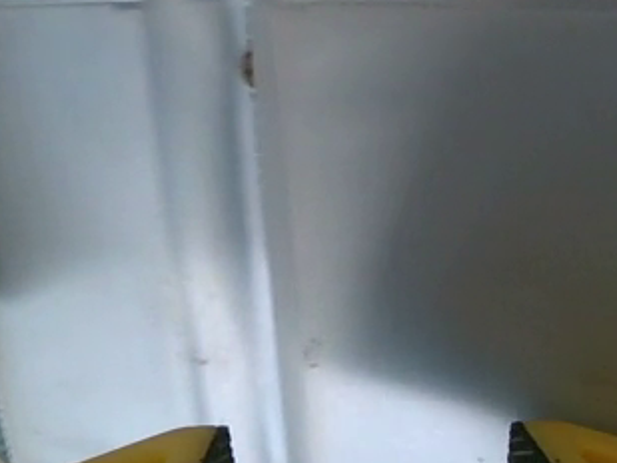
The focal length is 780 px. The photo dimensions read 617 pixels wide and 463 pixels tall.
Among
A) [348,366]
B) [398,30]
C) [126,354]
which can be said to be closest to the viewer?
[398,30]

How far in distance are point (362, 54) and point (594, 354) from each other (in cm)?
4.3

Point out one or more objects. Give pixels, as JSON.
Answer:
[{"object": "clear sleeves", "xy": [518, 202]}]

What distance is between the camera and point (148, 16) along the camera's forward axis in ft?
0.366

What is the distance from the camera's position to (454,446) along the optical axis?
0.101 meters

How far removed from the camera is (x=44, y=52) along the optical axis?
0.124 meters

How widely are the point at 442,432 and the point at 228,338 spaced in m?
0.039

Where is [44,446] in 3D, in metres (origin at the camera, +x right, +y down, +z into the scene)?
(-0.051, 0.042, 0.161)

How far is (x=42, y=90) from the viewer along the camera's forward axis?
0.417 feet

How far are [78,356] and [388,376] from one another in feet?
0.217

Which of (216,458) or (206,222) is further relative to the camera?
(206,222)

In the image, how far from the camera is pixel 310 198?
0.102m

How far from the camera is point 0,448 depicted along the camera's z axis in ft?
0.560

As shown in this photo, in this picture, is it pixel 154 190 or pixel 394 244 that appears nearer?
pixel 394 244

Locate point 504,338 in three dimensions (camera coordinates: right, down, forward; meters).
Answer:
(0.023, 0.013, 0.092)

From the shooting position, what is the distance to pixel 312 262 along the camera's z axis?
0.344 feet

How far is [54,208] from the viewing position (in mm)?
135

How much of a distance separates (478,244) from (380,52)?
25 mm
